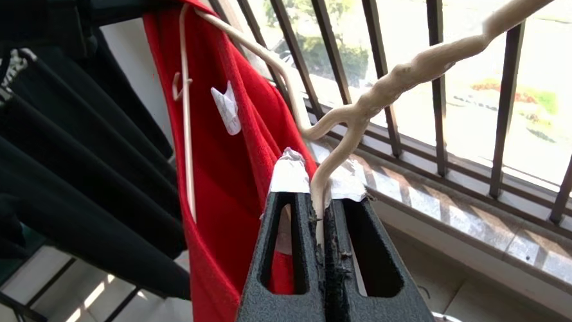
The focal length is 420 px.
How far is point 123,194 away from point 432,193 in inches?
29.22

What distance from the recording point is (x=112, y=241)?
62.7 centimetres

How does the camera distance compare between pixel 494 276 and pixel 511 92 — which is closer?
pixel 511 92

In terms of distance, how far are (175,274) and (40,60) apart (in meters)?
0.43

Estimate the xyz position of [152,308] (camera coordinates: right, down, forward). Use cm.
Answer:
(-50.0, 55.3, 151.2)

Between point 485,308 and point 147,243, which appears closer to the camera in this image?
point 147,243

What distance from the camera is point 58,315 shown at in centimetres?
167.6

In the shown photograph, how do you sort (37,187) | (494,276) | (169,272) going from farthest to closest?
(494,276), (169,272), (37,187)

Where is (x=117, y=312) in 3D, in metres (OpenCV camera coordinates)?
(-0.638, 0.575, 1.527)

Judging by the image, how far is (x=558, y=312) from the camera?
95.5 cm

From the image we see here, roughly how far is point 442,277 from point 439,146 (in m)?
0.48

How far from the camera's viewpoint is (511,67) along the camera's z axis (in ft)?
2.21

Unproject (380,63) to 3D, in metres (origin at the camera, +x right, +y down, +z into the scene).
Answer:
(0.197, -0.203, 0.882)

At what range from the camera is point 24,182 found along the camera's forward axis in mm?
516

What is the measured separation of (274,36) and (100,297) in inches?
49.19

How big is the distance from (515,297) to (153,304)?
3.936 feet

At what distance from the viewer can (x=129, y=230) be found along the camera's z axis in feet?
2.20

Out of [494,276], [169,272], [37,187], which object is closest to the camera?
[37,187]

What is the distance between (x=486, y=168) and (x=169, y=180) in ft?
2.31

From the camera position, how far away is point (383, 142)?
109.9 cm

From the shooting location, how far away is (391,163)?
3.608ft

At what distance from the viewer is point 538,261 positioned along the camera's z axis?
873 mm

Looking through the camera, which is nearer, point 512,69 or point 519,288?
point 512,69
